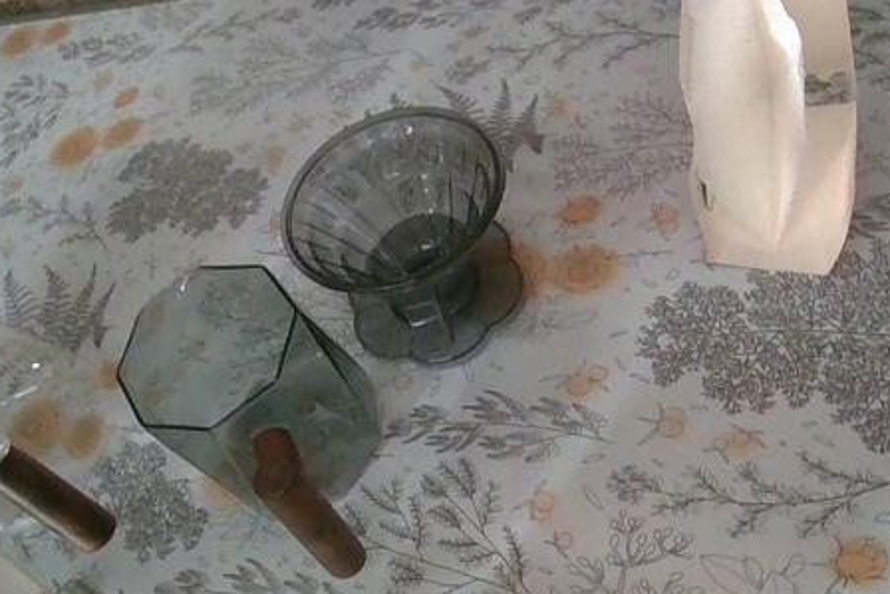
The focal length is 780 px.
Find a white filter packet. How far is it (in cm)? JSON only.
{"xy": [769, 94], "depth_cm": 30.9}
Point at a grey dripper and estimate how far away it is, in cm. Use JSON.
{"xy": [398, 215], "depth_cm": 39.4}
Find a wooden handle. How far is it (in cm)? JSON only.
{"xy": [312, 517], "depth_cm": 30.1}
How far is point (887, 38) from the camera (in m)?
0.413
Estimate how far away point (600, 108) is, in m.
0.448
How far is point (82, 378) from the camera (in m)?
0.466
